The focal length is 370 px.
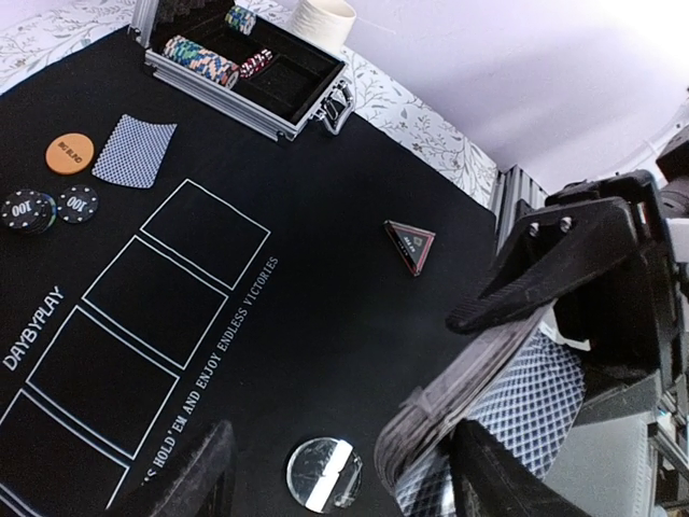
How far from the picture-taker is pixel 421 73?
0.63m

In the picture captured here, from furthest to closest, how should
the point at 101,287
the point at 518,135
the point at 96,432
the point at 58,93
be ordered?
the point at 518,135
the point at 58,93
the point at 101,287
the point at 96,432

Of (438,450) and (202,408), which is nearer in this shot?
(438,450)

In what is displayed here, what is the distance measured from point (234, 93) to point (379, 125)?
22.3 centimetres

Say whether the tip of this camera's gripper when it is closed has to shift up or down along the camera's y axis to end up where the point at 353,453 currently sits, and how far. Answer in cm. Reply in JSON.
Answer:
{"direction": "down", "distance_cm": 10.7}

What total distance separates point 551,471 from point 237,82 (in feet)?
1.98

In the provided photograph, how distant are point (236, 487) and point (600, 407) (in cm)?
23.0

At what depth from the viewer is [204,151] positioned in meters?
0.34

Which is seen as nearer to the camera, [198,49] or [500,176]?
[198,49]

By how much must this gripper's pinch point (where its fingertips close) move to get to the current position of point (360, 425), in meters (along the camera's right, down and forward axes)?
(0.015, 0.090, 0.187)

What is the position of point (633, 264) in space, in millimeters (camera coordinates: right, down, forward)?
(115, 4, 113)

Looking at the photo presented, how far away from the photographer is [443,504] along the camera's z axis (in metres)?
0.08

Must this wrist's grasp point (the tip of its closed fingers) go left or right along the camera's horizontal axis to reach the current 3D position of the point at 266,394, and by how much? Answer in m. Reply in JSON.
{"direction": "left", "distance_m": 0.057}

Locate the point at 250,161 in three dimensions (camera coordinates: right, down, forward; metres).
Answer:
(-0.094, -0.096, 0.362)

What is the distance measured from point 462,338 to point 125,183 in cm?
36.9

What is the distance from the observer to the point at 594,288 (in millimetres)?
141

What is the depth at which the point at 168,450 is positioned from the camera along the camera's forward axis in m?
0.21

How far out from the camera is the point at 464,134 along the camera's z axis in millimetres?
672

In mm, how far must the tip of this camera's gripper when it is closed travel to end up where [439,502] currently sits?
33

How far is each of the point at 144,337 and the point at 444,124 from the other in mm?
562

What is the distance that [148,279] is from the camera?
0.851 feet

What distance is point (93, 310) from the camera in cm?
22.7

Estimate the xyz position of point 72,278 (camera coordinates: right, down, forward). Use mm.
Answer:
(-205, 19, 228)

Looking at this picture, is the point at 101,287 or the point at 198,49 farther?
the point at 198,49

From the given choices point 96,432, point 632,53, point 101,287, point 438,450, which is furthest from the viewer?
point 632,53

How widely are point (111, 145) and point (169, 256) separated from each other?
0.13m

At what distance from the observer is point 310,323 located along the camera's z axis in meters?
0.31
